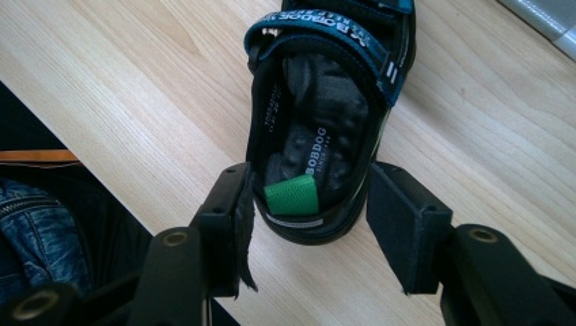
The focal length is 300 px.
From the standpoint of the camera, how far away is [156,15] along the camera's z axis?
0.22 metres

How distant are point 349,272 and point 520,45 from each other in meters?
0.19

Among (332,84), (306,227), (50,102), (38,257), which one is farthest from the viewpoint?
(38,257)

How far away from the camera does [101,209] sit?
323 mm

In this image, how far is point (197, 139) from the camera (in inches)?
8.40

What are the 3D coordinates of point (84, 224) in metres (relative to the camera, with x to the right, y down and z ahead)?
(-0.206, 0.062, 0.299)

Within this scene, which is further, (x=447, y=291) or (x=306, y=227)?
(x=306, y=227)

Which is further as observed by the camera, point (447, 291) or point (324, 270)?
point (324, 270)

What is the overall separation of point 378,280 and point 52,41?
11.91 inches

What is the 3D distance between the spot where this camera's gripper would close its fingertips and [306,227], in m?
0.03

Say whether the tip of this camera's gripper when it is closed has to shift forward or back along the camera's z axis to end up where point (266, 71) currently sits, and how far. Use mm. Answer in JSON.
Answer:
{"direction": "forward", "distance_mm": 21}

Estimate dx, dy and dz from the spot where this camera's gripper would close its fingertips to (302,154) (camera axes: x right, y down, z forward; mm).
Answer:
(0, -14, 63)

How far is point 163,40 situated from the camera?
21.7 centimetres

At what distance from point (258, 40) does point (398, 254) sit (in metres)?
0.10

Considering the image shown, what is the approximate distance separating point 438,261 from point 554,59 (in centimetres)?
19.8

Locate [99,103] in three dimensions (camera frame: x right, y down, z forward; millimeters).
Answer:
(-143, -46, 223)

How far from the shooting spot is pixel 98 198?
0.33 metres

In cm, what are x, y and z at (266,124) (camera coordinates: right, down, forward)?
(-1.0, -2.0, 15.0)

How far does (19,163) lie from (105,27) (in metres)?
0.18

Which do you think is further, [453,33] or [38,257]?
[38,257]

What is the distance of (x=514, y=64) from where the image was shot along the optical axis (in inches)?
7.45

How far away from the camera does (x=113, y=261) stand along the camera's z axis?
300mm

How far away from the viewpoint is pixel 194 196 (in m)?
0.21

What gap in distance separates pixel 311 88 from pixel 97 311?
0.493 ft

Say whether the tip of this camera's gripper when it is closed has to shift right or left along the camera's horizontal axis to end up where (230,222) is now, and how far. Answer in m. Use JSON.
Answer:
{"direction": "left", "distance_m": 0.023}

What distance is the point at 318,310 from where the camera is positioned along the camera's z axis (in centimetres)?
20.2

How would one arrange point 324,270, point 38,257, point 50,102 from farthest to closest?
1. point 38,257
2. point 50,102
3. point 324,270
